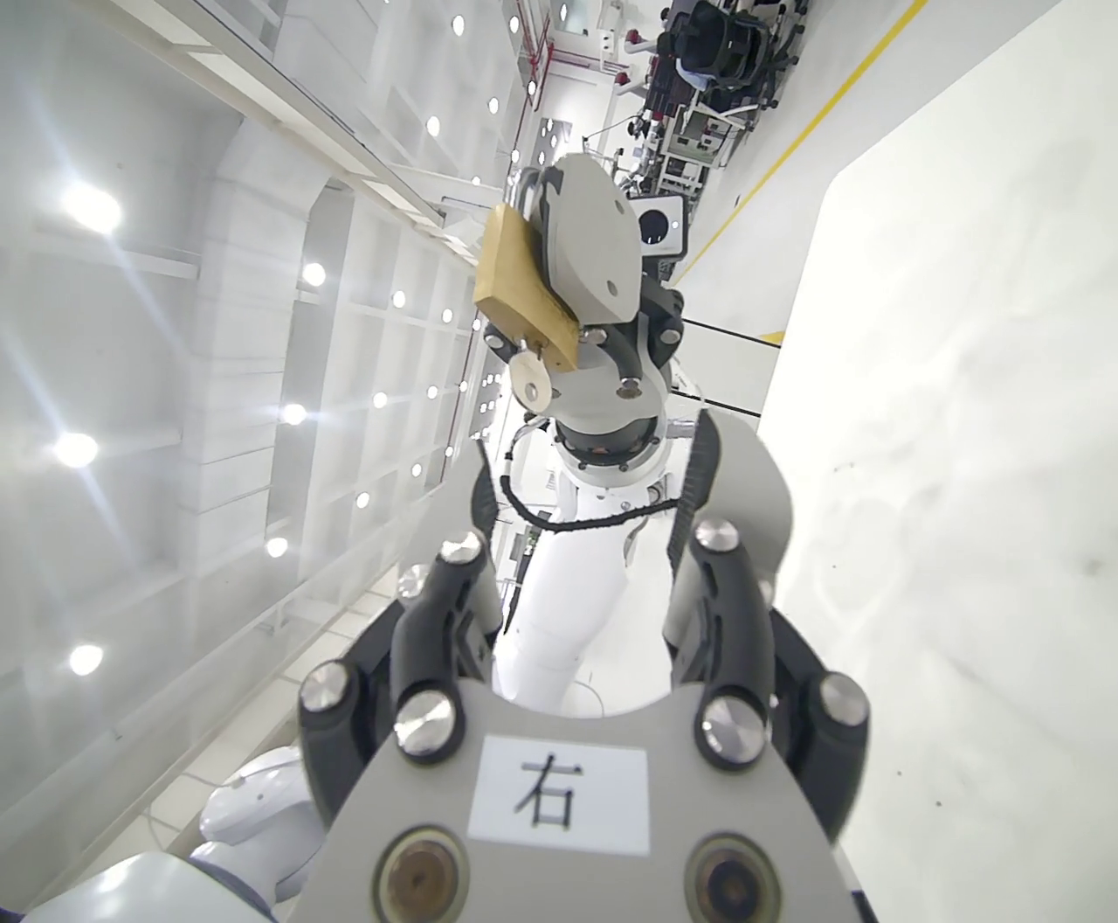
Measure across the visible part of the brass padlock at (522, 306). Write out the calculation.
True size: about 4.4 cm
Endpoints: (484, 233), (554, 366)
Apparent size = sqrt((554 - 484)^2 + (366 - 233)^2) = 150 px
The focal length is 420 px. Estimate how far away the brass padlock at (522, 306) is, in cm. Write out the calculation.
Distance = focal length * true size / apparent size = 420 * 4.4 / 150 = 12.3 cm
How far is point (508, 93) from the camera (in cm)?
532.1
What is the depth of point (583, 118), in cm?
564.8
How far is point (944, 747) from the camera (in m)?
0.21
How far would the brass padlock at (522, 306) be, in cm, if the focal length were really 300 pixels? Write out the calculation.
Distance = focal length * true size / apparent size = 300 * 4.4 / 150 = 8.8 cm
